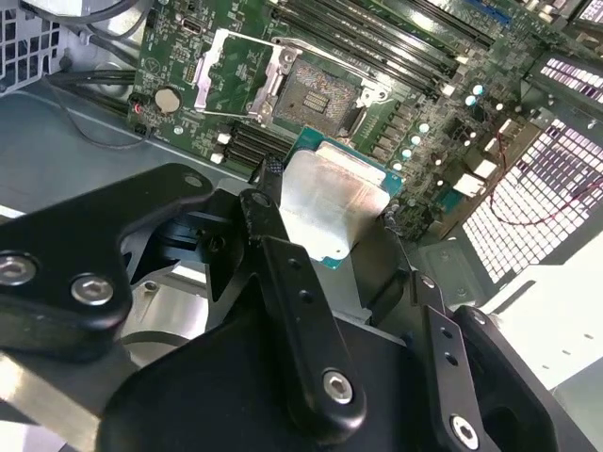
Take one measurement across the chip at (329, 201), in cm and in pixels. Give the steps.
Real span ~ 4.0 cm
Edges: (282, 175), (368, 224)
Apparent span = sqrt((368 - 282)**2 + (224 - 175)**2) = 99 px
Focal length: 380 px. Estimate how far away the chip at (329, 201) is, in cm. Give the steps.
Distance = focal length * real span / apparent span = 380 * 4.0 / 99 = 15.4 cm
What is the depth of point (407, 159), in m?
0.339
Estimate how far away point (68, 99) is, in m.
0.319
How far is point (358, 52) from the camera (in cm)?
28.7
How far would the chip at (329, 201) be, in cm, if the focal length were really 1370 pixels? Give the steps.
Distance = focal length * real span / apparent span = 1370 * 4.0 / 99 = 55.4 cm
